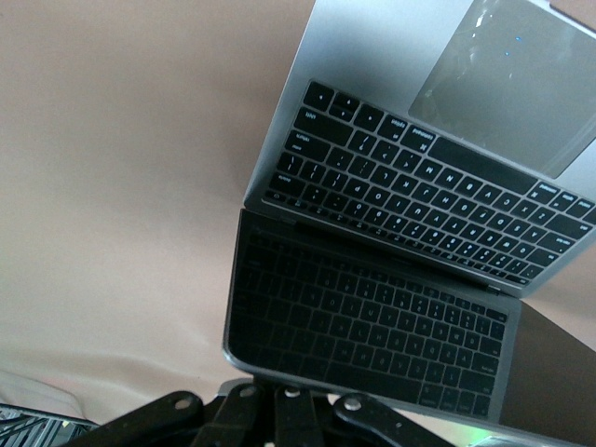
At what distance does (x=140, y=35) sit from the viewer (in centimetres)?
22.6

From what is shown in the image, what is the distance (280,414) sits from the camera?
4.07 inches

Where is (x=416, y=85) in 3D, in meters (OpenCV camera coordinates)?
(0.076, -0.094, 0.236)

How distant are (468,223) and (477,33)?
0.490ft

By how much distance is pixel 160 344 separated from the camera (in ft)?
1.424

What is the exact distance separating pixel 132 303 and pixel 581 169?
0.432m

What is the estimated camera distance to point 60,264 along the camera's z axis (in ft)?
1.162

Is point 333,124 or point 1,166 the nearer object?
point 333,124

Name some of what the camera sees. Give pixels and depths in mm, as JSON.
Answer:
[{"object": "laptop", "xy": [419, 185], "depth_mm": 283}]

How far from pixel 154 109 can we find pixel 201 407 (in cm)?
21.4

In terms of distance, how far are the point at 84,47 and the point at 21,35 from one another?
3.7cm

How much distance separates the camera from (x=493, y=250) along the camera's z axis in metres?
0.325

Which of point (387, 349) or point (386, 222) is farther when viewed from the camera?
point (386, 222)

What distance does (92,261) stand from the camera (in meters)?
0.350

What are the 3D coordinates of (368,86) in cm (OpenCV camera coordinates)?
(4.4, -9.3, 23.7)

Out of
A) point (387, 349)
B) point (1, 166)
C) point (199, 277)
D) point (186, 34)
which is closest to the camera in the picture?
point (186, 34)

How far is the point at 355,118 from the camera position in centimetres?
25.1

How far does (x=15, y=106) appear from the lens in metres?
0.256
